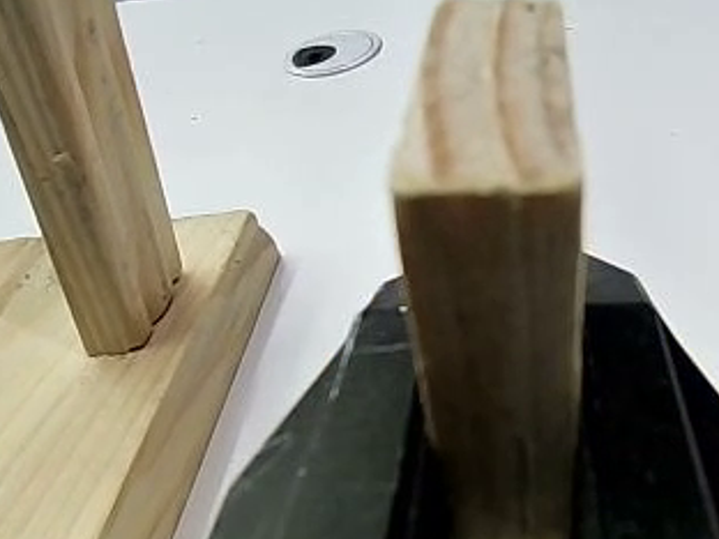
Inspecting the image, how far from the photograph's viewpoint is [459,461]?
0.064 metres

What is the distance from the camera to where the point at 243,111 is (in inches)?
15.70

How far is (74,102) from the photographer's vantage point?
19.3 centimetres

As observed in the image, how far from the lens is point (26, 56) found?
185 mm

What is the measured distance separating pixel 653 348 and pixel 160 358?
0.607ft

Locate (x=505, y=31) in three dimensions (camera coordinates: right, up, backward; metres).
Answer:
(0.015, 0.024, -0.068)

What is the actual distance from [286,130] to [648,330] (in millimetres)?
319

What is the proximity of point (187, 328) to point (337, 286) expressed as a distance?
0.187 feet

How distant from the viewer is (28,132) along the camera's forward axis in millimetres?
198

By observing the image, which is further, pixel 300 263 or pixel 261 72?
pixel 261 72

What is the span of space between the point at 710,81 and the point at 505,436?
29.5cm

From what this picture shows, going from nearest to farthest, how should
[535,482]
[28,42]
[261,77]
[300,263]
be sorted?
1. [535,482]
2. [28,42]
3. [300,263]
4. [261,77]

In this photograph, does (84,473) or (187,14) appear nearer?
(84,473)

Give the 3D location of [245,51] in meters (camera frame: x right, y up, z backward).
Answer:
(-0.070, 0.138, -0.458)

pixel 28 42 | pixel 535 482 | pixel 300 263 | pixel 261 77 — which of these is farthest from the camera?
pixel 261 77

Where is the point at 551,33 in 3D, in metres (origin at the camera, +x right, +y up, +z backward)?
(0.019, 0.024, -0.067)

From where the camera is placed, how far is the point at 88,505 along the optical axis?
19.6cm

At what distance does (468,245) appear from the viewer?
0.055 meters

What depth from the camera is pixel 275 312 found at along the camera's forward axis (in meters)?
0.268

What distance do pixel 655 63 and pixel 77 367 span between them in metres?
0.275

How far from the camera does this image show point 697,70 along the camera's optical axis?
0.305 metres

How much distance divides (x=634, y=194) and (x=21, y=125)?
0.653ft
